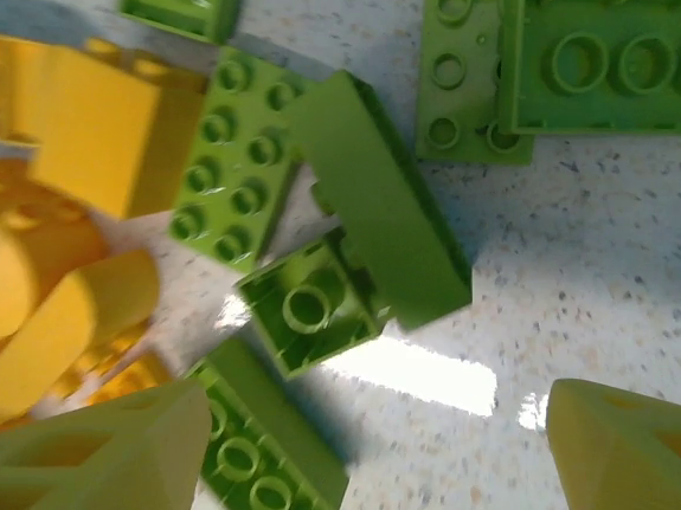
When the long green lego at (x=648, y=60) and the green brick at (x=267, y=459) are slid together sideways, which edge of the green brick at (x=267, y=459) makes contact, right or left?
right
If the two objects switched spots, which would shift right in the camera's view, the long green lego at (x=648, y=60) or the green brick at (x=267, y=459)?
the green brick
